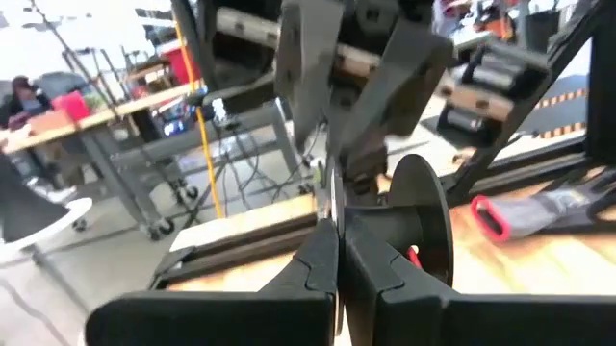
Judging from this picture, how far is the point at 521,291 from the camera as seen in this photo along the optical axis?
1.063 feet

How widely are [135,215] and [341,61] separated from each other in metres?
2.528

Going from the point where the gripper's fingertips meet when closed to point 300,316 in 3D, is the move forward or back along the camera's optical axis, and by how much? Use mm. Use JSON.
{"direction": "back", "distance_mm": 76}

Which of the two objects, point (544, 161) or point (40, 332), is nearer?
point (544, 161)

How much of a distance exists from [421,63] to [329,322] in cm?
14.5

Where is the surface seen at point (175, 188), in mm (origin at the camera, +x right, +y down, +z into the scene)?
(-1207, 115, 2785)

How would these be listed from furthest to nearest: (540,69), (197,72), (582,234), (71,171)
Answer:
(71,171) > (197,72) > (582,234) > (540,69)

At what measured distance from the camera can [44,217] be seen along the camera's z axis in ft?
4.457

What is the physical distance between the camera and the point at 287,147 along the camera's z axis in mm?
2070

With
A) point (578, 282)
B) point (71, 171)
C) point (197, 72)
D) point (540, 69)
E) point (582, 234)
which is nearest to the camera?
point (540, 69)

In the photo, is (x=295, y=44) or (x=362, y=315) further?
(x=295, y=44)

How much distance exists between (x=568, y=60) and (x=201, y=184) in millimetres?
2899

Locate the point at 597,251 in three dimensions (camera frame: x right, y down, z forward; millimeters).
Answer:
(315, 83, 339)

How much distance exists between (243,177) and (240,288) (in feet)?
7.099

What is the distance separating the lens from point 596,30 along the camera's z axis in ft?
1.263

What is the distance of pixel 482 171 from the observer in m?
0.457

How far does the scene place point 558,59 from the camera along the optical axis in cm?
39.6

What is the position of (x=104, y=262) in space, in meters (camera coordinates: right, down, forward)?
(-1.512, 0.638, 2.266)

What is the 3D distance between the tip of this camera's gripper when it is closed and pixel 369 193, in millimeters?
375

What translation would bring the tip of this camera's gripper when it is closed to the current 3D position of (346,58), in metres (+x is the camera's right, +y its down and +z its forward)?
(0.010, -0.086, 0.066)

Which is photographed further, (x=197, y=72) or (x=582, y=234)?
(x=197, y=72)

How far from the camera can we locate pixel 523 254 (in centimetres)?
36.5

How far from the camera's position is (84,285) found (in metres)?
2.057

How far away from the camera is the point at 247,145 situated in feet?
6.956

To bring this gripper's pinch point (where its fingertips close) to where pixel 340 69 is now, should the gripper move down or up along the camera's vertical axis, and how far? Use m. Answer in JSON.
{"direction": "up", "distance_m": 0.080}

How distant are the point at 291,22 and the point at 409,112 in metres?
0.079

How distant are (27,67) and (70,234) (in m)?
2.572
